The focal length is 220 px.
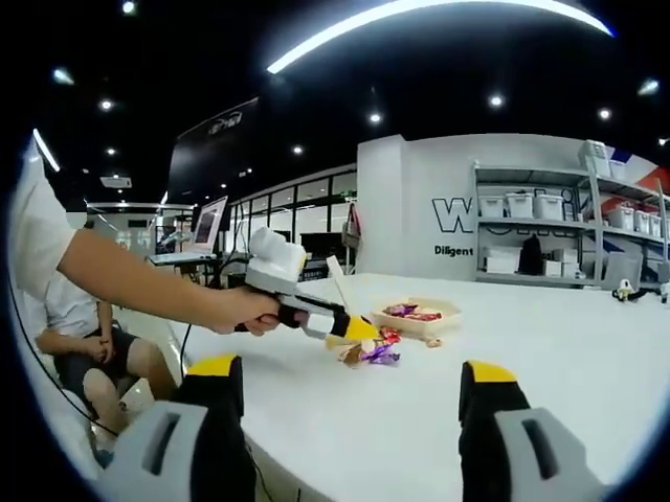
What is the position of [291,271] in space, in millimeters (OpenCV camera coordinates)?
(-67, 11, 256)

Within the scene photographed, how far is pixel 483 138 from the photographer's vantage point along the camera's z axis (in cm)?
216.1

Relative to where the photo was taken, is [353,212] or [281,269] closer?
[281,269]

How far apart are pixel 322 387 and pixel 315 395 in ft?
0.058

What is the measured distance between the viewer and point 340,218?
394.7 cm

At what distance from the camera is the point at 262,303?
24.8 centimetres

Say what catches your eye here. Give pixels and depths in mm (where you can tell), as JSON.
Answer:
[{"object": "tray", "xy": [419, 312]}, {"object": "loose candy", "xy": [369, 352], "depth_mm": 289}]

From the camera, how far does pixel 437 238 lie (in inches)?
105.01

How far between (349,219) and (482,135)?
219.5 centimetres

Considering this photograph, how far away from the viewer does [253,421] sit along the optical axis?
5.95 inches

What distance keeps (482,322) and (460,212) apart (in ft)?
7.990

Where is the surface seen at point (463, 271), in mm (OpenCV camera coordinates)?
(1437, 119, 2497)

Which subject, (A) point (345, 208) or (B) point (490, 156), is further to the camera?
(A) point (345, 208)

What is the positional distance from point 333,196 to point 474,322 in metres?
3.875

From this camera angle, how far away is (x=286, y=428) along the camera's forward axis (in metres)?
0.151

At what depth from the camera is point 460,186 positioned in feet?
7.986

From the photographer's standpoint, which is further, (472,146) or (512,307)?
(472,146)

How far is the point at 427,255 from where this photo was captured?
9.024 feet
